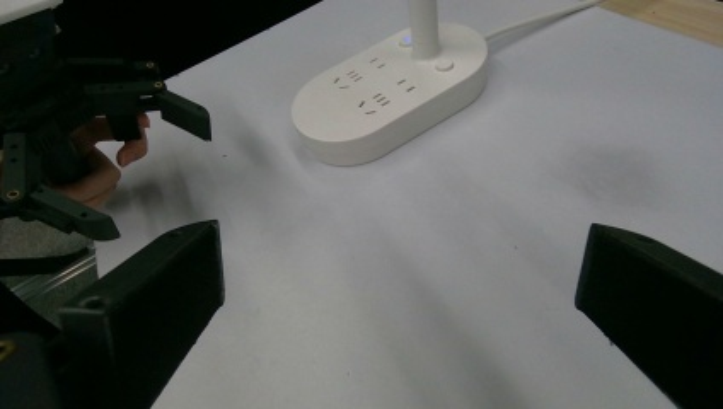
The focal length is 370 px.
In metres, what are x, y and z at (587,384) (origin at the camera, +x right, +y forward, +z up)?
(0.113, 0.182, -0.089)

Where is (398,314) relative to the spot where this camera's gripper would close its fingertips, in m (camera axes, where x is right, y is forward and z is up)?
(0.014, 0.112, -0.058)

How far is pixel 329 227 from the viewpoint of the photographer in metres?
0.272

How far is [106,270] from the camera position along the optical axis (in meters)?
0.296

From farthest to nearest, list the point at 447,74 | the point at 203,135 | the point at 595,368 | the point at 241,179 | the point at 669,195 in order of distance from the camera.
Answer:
the point at 241,179
the point at 447,74
the point at 203,135
the point at 669,195
the point at 595,368

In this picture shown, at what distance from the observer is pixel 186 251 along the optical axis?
78 millimetres

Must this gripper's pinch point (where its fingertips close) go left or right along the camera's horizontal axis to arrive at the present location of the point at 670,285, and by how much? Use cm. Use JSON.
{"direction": "right", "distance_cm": 4.9}

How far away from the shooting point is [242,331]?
241mm

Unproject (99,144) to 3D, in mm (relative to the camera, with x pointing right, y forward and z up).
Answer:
(-279, 394, 66)

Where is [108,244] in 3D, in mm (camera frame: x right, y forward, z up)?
(-215, 313, -33)

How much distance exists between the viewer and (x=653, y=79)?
282mm

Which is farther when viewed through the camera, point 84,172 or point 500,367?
point 84,172

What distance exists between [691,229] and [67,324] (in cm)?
28.4

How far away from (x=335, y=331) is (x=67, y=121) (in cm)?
21.9

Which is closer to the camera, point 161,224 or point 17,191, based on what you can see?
point 17,191

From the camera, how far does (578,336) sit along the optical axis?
195 mm

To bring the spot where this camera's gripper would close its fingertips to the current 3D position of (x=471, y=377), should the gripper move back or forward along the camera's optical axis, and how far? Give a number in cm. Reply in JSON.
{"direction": "forward", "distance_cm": 8.4}

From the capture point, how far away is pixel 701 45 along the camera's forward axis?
29.1 centimetres

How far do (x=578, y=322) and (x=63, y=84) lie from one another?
13.45 inches

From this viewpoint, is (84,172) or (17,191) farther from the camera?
(84,172)

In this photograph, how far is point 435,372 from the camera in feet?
0.660

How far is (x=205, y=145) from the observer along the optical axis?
0.361 metres

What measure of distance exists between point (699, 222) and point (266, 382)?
0.271m

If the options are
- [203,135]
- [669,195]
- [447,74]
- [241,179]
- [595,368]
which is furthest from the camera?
[241,179]

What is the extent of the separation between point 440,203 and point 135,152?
0.775 ft

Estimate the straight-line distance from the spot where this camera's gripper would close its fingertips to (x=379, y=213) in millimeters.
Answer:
157

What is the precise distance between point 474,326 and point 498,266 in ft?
0.133
